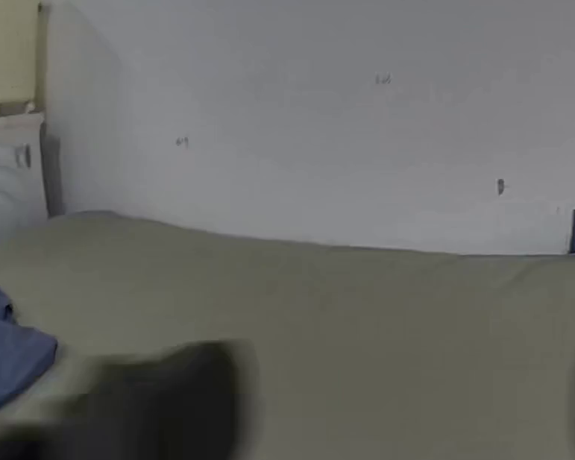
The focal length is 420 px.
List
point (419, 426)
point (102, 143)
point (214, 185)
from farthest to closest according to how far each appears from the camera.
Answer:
point (102, 143), point (214, 185), point (419, 426)

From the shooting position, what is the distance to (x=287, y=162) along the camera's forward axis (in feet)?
3.971

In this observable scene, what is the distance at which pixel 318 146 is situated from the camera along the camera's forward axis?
1164 millimetres

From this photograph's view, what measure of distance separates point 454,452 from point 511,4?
1.032 m

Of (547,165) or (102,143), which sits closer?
(547,165)

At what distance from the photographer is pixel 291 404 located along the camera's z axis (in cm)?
55.9

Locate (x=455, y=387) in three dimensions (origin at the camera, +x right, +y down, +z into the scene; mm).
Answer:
(222, 233, 550)

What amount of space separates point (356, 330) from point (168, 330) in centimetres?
33.3

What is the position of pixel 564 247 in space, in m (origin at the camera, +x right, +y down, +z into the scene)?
(0.752, 0.072, 0.997)

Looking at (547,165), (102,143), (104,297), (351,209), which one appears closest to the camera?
(104,297)

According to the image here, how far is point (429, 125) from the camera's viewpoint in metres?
1.040

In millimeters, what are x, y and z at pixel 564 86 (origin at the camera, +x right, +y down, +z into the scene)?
(708, -366, 879)

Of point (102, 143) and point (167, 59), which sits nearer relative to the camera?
point (167, 59)

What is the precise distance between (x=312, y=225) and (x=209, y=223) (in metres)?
0.348

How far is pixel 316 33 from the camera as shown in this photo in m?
1.080

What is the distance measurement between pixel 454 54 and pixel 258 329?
81.7cm

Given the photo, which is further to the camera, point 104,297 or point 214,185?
point 214,185

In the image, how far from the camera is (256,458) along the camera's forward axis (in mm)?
469

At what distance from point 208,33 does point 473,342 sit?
110.1 centimetres

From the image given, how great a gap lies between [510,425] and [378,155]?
80.4 cm

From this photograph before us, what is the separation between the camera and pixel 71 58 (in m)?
1.419

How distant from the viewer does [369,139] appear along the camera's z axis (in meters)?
1.108

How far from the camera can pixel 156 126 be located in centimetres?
134.4
